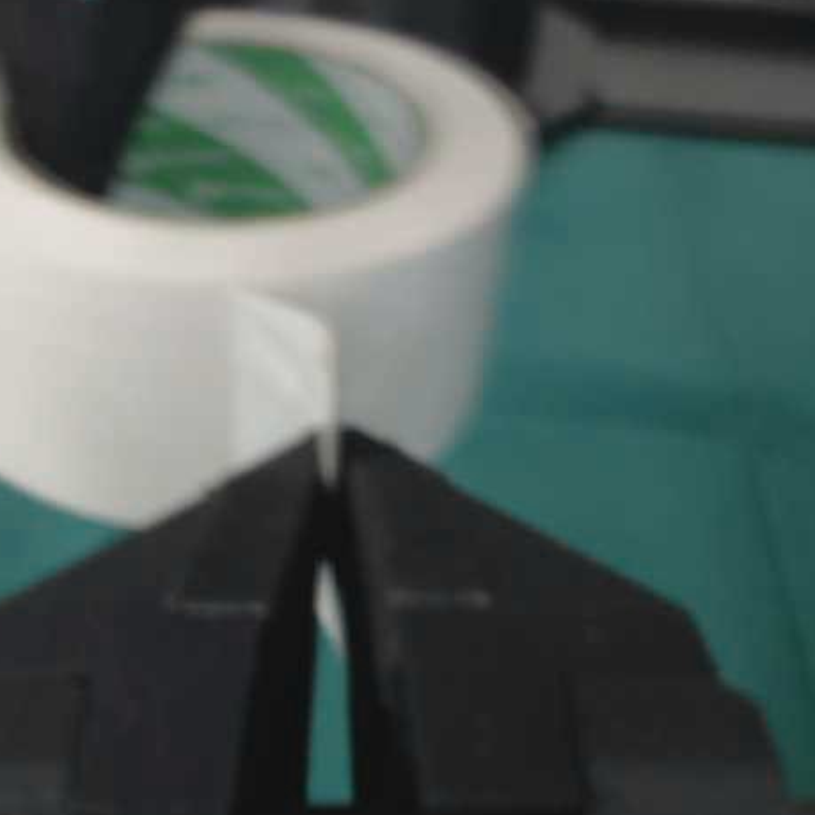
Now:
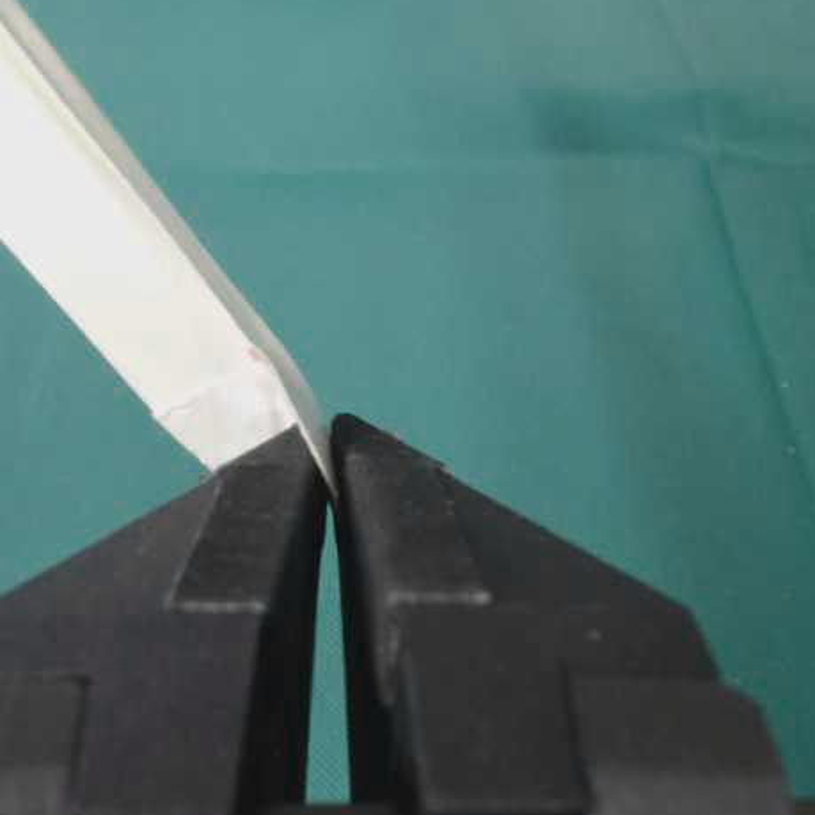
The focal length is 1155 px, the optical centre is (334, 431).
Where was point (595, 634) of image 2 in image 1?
on the gripper
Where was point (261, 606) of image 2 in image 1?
on the gripper
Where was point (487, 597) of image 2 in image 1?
on the gripper
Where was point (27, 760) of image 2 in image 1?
on the gripper
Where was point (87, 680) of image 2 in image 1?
on the gripper
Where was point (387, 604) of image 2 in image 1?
on the gripper
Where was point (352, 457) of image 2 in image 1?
on the gripper
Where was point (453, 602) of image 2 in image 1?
on the gripper
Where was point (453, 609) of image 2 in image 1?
on the gripper
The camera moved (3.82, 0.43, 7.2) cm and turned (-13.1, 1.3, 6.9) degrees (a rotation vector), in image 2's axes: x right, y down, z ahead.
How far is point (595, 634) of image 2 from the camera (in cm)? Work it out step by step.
Match in image 1: it moves with the camera, so can't triangulate
Estimated depth ≈ 8.4 cm
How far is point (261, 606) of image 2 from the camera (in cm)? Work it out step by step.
Match in image 1: it moves with the camera, so can't triangulate
Estimated depth ≈ 9.3 cm
